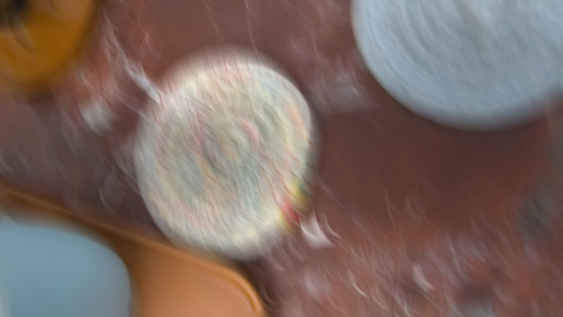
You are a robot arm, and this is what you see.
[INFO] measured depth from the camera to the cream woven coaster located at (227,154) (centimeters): 23.9
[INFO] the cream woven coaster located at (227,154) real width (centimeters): 10.3
